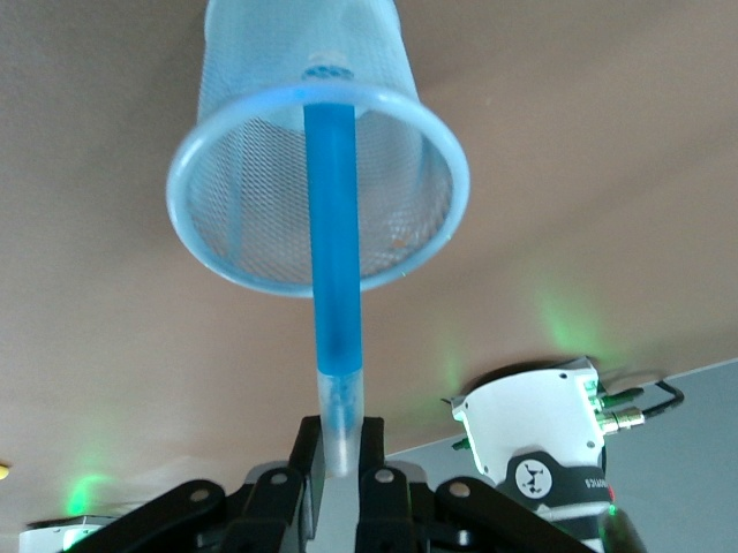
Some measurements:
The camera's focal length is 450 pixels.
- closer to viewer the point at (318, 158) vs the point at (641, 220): the point at (318, 158)
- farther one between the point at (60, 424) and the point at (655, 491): the point at (655, 491)
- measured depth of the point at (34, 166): 22 cm
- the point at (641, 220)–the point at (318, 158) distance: 29 cm
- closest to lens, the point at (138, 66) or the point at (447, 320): the point at (138, 66)
